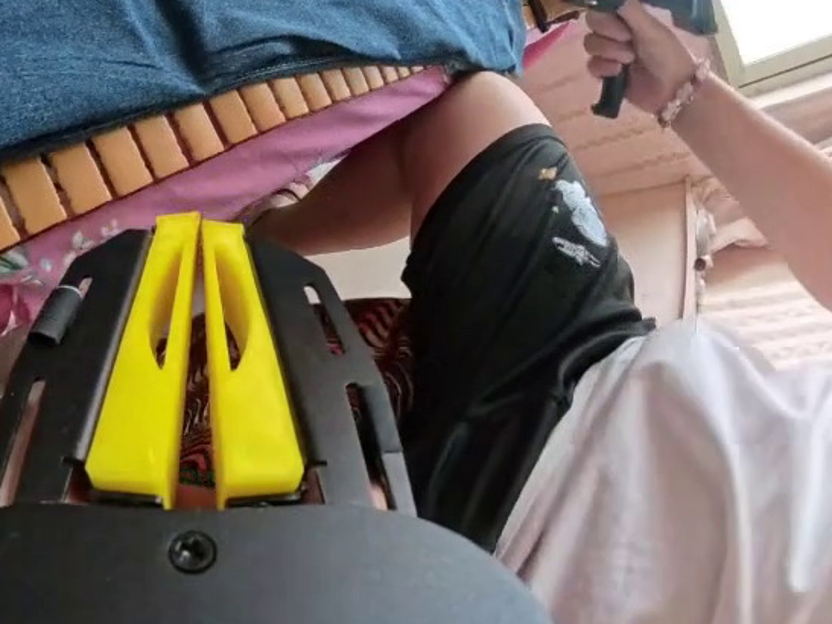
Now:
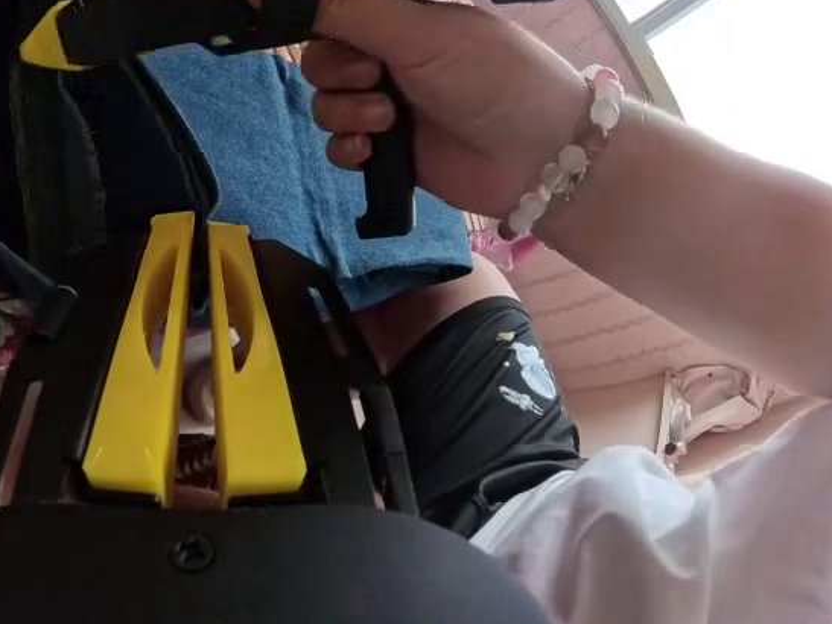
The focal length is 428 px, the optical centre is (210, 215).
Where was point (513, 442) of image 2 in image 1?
[576, 306]
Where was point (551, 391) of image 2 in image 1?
[603, 236]
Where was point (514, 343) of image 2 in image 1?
[558, 181]
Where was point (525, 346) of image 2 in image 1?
[569, 184]
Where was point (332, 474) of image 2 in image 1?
on the gripper
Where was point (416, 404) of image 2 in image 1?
[458, 263]
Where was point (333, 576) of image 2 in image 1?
on the gripper
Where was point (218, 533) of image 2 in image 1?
on the gripper
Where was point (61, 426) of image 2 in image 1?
on the gripper
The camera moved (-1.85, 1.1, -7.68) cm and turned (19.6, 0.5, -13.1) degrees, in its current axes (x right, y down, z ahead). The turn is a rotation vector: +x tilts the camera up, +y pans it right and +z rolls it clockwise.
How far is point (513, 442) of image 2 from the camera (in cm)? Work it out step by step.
Match in image 1: (576, 306)
Lens distortion: too large to triangulate
Depth ≈ 28.5 cm
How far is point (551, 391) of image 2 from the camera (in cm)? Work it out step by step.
Match in image 1: (603, 236)
Lens distortion: too large to triangulate
Depth ≈ 33.2 cm
